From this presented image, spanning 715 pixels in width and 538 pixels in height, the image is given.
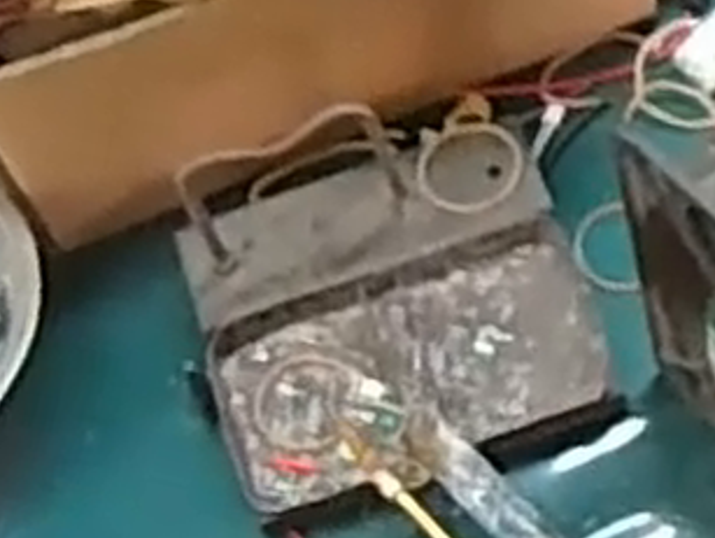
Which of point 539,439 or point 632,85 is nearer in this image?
point 539,439

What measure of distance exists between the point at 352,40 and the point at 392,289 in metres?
0.08

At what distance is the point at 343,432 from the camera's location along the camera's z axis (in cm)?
50.9

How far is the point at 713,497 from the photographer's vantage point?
0.48 metres

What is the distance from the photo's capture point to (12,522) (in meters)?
0.52

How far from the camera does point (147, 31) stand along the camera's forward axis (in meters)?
0.50

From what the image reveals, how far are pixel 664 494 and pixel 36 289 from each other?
19.5cm

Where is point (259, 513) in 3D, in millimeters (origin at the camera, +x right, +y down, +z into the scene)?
(-28, 69, 493)

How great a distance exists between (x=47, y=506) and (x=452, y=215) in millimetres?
148

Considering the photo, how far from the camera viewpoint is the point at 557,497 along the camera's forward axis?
1.598 ft

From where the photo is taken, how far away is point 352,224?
527 mm

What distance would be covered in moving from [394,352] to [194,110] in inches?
3.73

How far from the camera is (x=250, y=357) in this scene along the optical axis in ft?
1.71

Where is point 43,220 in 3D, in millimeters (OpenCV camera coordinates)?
(-96, -15, 547)

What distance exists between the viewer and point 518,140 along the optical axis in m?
0.53

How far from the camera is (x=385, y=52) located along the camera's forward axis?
544mm

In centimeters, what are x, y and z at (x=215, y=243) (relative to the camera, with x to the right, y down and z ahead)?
(-4.2, -0.7, 52.3)

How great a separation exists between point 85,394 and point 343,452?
0.291 feet

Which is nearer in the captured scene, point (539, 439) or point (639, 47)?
point (539, 439)

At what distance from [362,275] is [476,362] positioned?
0.04 m
